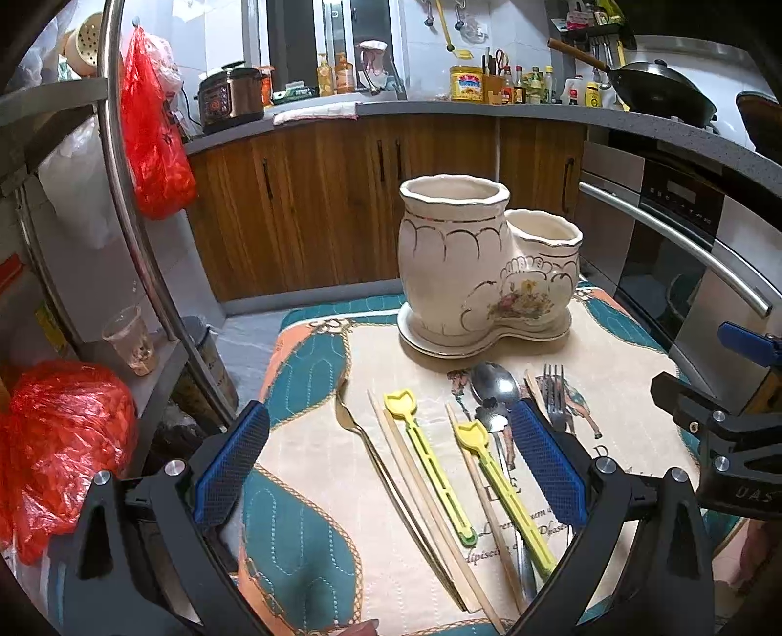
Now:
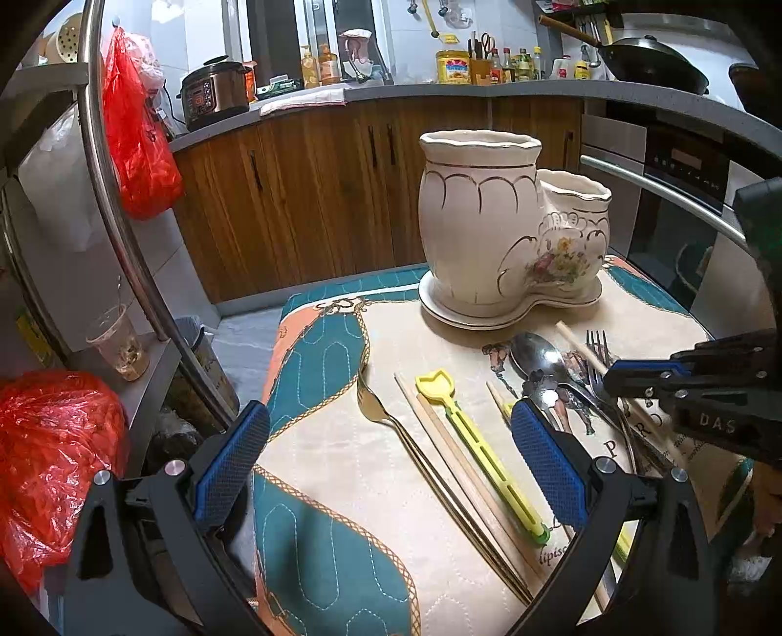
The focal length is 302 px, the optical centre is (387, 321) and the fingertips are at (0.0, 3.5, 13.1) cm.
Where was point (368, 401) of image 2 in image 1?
[342, 413]
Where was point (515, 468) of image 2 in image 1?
[456, 479]
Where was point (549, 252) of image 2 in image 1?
[513, 293]
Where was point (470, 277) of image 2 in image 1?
[438, 313]
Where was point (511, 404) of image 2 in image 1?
[463, 425]
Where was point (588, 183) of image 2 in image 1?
[564, 225]
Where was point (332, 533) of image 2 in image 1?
[302, 514]
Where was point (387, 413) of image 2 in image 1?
[356, 424]
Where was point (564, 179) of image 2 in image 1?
[540, 221]
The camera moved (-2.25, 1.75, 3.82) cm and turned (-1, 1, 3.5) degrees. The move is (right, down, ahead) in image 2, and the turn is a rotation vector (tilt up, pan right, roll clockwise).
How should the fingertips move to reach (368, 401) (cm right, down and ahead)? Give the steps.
In image 1: (342, 413)
Lens distortion: small
Without the rotation = (342, 413) rotated by (1, -1, -3.5) degrees = (342, 410)
Shift in x = 342 - 368 = -26 px
Pixels from centre = 342 - 387 = -45 px
Depth = (focal length * move right - pixels from centre * move ahead) / shift = (302 * (-2.25) - (-45) * 3.82) / (-26) = (-679.5 - (-171.9)) / (-26) = -507.6 / (-26) = 19.5 cm
Right of the camera: about -1.3 cm
Down from the camera: about 5.3 cm
Offset = (right, down, depth) - fingertips = (-1.3, 5.3, 19.5) - (0.0, 3.5, 13.1) = (-1.3, 1.8, 6.4) cm
Would the fingertips close on that exact spot? no
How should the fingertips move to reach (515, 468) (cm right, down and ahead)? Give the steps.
In image 1: (456, 479)
Lens distortion: too large to triangulate
Depth by eye: about 14.9 cm
Right of the camera: about 7.4 cm
Down from the camera: about 8.6 cm
Offset = (right, down, depth) - fingertips = (7.4, 8.6, 14.9) - (0.0, 3.5, 13.1) = (7.4, 5.1, 1.8) cm
Would the fingertips close on that exact spot? no
